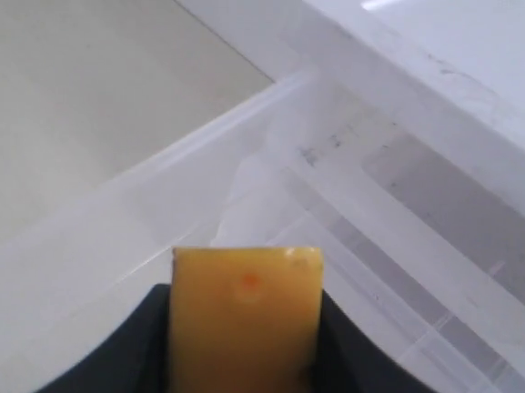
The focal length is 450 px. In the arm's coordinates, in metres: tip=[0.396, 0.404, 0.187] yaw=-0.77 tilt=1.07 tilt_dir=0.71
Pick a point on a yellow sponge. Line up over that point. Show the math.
Yellow sponge: at (246, 337)
Spot straight below the gripper: (240, 319)
Error right in the image: about -0.002 m
Error up in the image: about -0.011 m
Image right, in the arm's axes = (cos(yaw), sin(yaw)) = (cos(-0.77), sin(-0.77)) = (0.718, -0.696)
Image up, in the arm's axes = (-sin(yaw), cos(yaw)) = (0.696, 0.718)
Move = error right * image right + error up * image up = -0.002 * (0.718, -0.696) + (-0.011) * (0.696, 0.718) = (-0.009, -0.007) m
Target = tip + move = (0.396, 0.404) + (-0.009, -0.007) = (0.387, 0.397) m
Length of the move = sqrt((-0.009)^2 + (-0.007)^2) = 0.011 m
Already lined up (within 0.02 m)? 0.011 < 0.02, so yes
